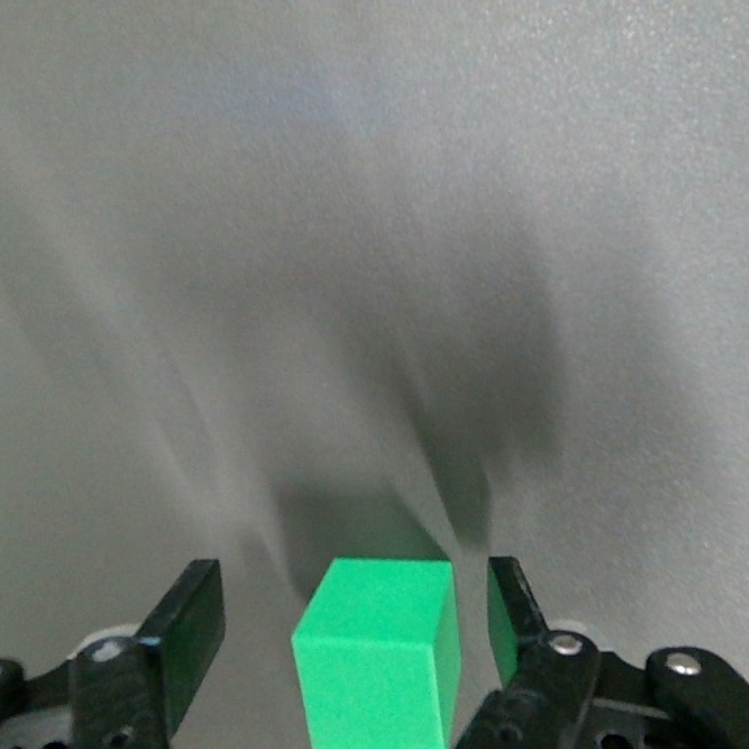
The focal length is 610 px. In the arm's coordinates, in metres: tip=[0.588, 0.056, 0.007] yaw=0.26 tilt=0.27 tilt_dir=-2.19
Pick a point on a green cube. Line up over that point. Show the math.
Green cube: at (375, 640)
Going straight down, the gripper lands at: (355, 609)
Offset right in the image ~ 0.013 m
Offset up in the image ~ 0.012 m, ignoring height (the point only appears below the landing spot because of the viewpoint)
Image right, in the arm's axes = (cos(yaw), sin(yaw)) = (cos(0.26), sin(0.26)) = (0.966, 0.257)
Image up, in the arm's axes = (-sin(yaw), cos(yaw)) = (-0.257, 0.966)
Move = offset right * image right + offset up * image up = 0.013 * (0.966, 0.257) + 0.012 * (-0.257, 0.966) = (0.009, 0.015) m
Target = tip + move = (0.588, 0.056) + (0.009, 0.015) = (0.597, 0.071) m
Distance to move = sqrt(0.009**2 + 0.015**2) = 0.017 m
Already lined up (within 0.02 m)? 0.017 < 0.02, so yes
